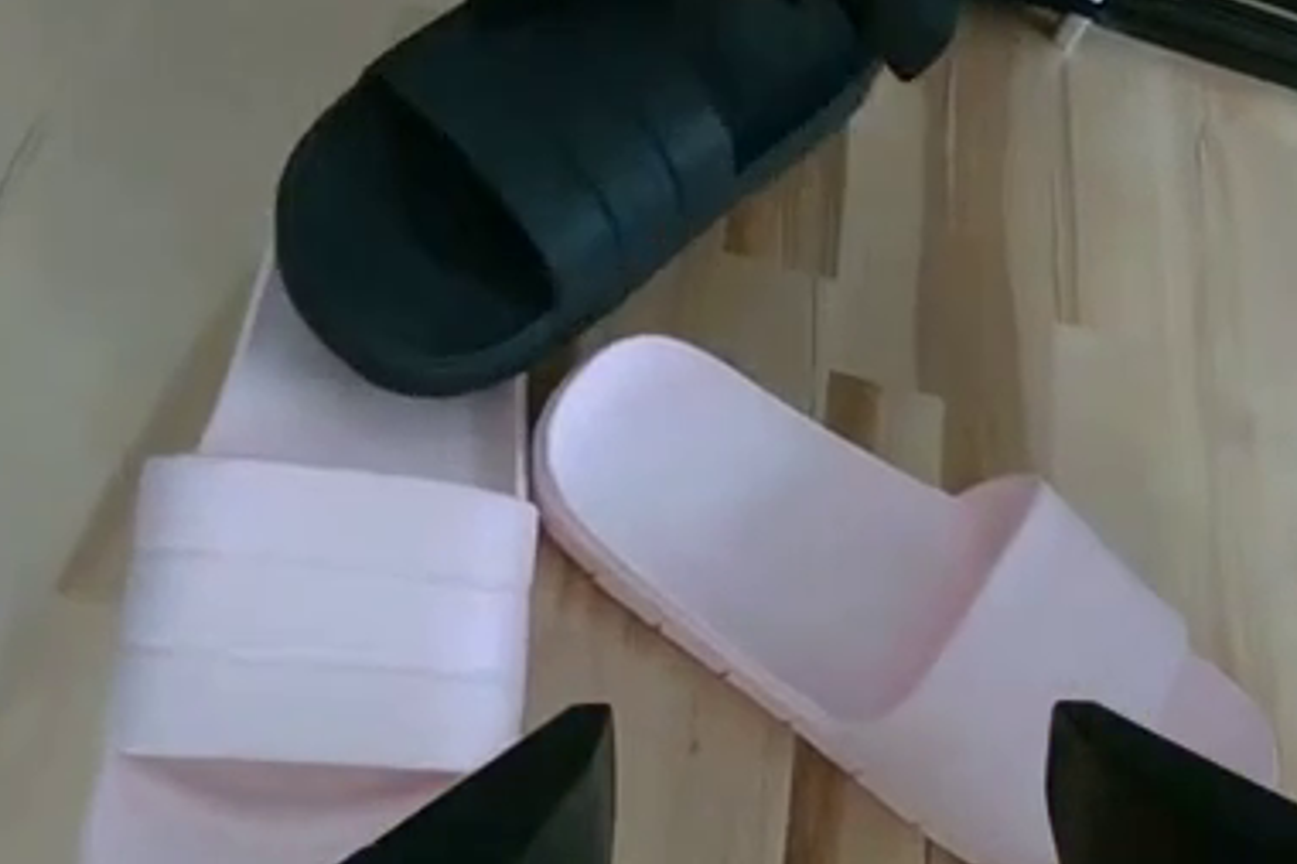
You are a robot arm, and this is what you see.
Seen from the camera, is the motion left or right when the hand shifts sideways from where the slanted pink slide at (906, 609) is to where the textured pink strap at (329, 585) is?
Left

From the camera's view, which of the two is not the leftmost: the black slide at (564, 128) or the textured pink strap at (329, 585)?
The black slide

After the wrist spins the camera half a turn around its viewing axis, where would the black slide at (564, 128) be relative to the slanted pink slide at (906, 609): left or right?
Right

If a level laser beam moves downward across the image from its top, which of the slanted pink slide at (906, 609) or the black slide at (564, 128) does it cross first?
The black slide

